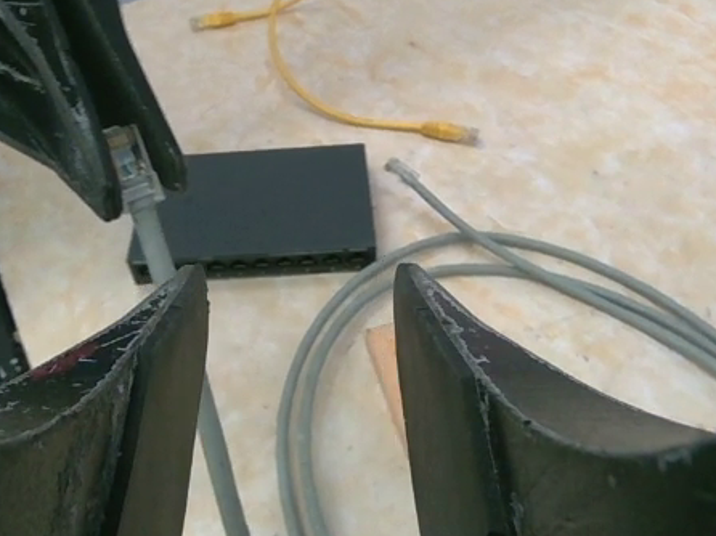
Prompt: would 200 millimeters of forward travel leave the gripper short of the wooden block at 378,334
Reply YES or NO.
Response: NO

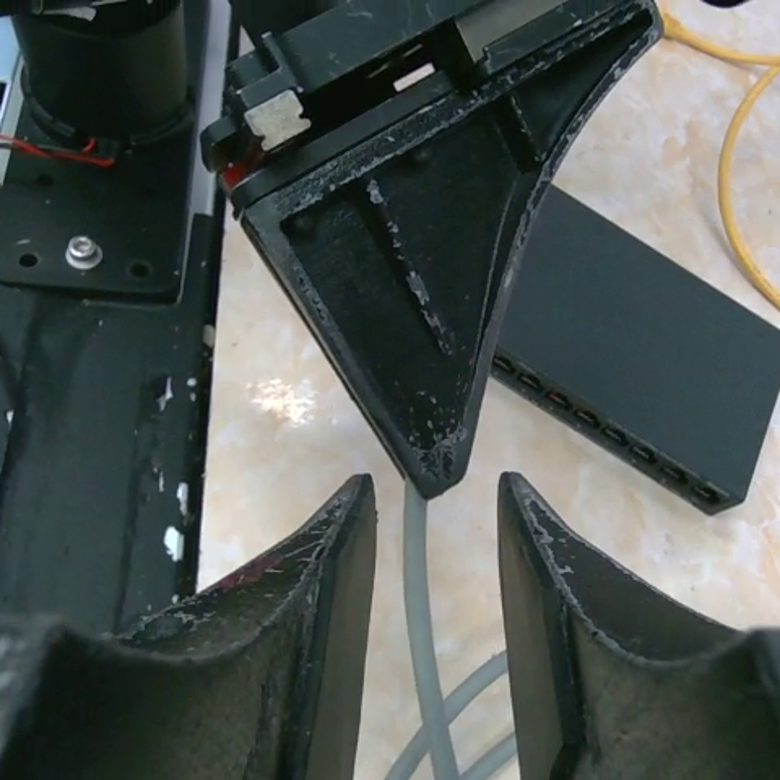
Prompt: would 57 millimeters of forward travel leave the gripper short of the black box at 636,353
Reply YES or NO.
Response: YES

